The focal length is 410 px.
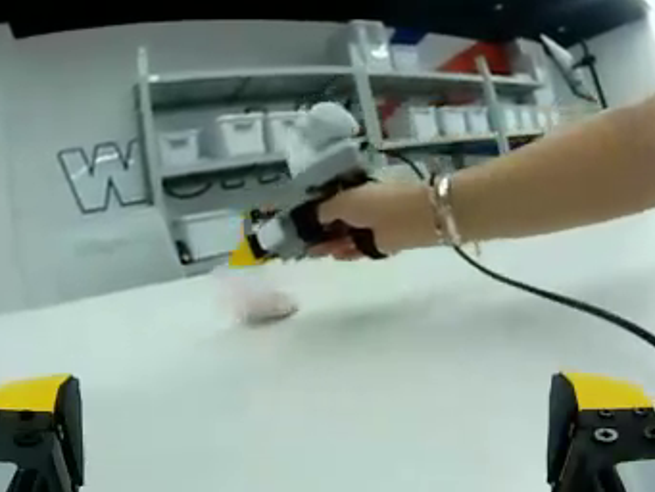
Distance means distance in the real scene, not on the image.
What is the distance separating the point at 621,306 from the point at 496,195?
14.6 cm

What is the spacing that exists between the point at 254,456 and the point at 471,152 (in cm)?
376.8

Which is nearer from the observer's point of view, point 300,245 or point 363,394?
point 363,394

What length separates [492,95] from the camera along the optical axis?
3486 mm

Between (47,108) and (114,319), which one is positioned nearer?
(114,319)

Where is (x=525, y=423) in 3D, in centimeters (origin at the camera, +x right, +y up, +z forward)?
(9.7, -9.0, 17.1)

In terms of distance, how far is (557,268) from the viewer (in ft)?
1.484

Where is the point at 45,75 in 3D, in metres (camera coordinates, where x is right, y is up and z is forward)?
(-2.062, 1.190, 2.251)

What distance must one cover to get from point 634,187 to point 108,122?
2.963 metres

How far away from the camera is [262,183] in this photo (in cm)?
278.3

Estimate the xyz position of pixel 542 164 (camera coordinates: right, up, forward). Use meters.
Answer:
(0.174, 0.062, 0.292)

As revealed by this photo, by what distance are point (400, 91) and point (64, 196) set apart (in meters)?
2.727

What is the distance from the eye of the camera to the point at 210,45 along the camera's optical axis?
287.7 cm

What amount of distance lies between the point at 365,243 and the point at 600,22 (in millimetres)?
5864

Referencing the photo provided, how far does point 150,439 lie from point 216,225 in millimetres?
2276

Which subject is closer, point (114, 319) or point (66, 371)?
point (66, 371)

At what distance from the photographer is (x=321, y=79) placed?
8.749ft

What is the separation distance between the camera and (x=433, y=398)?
0.226 m

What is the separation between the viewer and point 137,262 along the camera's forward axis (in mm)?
1443

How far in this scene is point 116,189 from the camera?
2477 mm

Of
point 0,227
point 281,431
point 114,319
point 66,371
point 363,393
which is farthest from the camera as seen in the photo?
point 0,227

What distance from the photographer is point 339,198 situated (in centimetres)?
37.0

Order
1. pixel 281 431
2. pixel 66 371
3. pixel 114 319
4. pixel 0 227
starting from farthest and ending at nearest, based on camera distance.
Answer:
pixel 0 227
pixel 114 319
pixel 66 371
pixel 281 431
